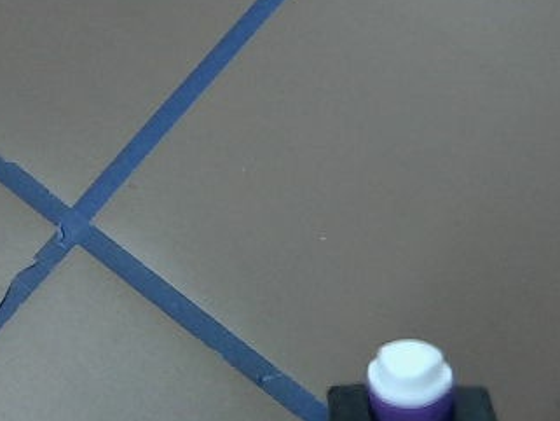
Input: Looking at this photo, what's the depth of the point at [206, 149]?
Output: Around 35.7 centimetres.
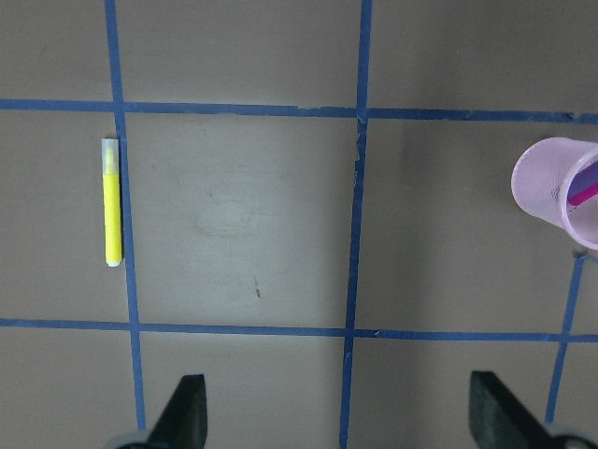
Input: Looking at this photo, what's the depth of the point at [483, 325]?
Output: Around 48.1 centimetres.
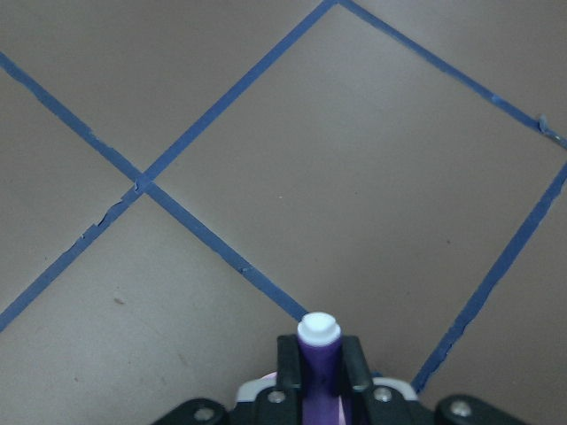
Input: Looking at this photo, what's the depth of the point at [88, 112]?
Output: Around 33.2 centimetres.
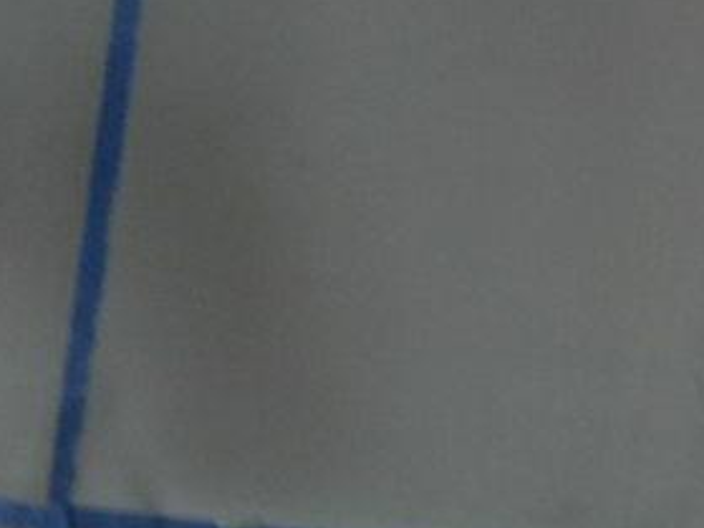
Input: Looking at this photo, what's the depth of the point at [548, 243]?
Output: Around 38.7 centimetres.
